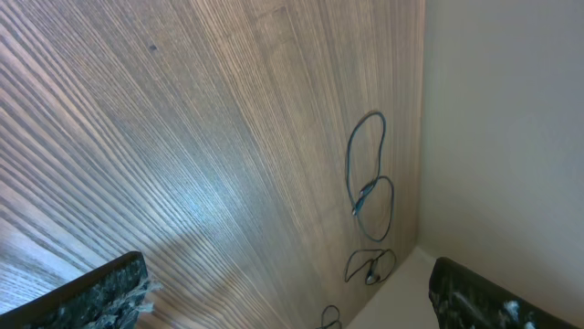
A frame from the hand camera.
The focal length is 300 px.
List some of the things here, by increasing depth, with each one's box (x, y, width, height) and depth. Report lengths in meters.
- black cable: [346, 111, 48, 132]; 0.643 m
- black cable: [344, 249, 53, 36]; 0.889 m

